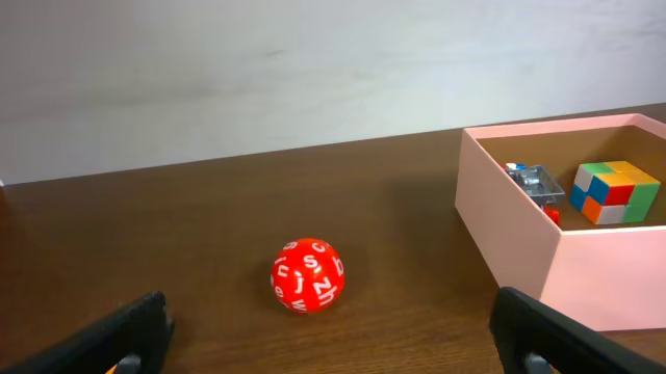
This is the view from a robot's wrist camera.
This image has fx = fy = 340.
Fingertips to the little multi-coloured puzzle cube @ [614, 192]: how far? Tell me briefly.
Answer:
approx 37.9 centimeters
